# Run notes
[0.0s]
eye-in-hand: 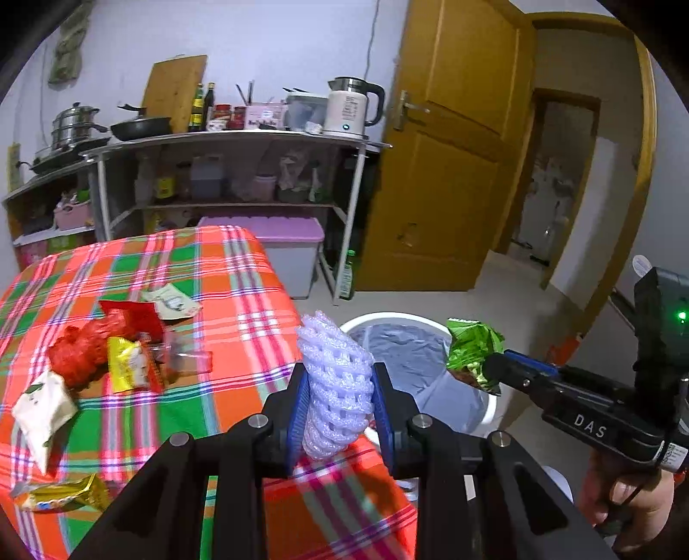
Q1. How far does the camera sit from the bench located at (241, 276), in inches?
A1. 14.1 inches

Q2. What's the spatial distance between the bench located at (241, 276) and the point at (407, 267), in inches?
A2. 43.1 inches

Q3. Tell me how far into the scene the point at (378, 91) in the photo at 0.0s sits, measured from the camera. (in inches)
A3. 28.9 inches

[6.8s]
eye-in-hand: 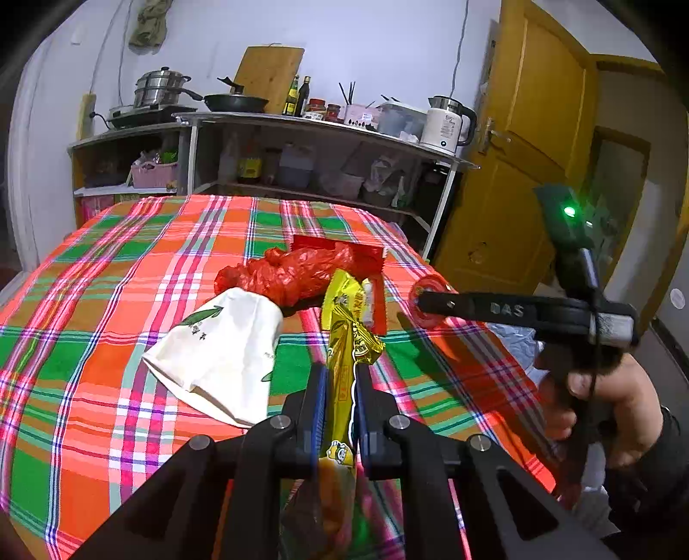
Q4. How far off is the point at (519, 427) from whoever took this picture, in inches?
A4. 6.6 inches

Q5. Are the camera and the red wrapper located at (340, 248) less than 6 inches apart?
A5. Nope

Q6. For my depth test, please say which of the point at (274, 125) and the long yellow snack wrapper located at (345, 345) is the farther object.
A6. The point at (274, 125)

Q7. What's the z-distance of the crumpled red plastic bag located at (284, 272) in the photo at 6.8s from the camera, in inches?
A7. 8.2 inches

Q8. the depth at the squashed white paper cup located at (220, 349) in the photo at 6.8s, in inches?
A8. 6.0 inches

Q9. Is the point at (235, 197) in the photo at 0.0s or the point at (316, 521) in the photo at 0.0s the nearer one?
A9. The point at (316, 521) in the photo at 0.0s

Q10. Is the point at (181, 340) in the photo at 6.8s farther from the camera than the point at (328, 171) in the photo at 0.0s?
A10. Nope

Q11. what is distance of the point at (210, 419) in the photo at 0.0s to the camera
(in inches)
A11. 7.2 inches

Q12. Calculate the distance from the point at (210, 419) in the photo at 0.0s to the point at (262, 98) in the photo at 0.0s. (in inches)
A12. 45.0 inches

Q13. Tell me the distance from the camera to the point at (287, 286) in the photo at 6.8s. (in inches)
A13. 8.1 inches

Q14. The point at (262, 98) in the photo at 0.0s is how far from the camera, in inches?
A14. 32.1 inches

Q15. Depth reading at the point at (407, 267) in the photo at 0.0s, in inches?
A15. 52.4 inches

